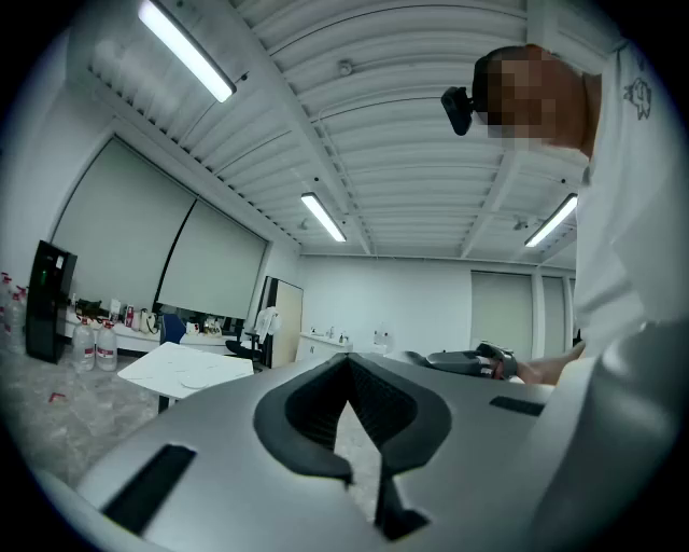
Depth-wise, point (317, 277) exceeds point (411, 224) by 1.6 m.
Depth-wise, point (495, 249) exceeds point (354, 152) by 1.1 m.
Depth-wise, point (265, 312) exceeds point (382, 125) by 1.7 m.
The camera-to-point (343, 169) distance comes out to 1.9 m.
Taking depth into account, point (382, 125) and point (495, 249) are 3.4 m apart.
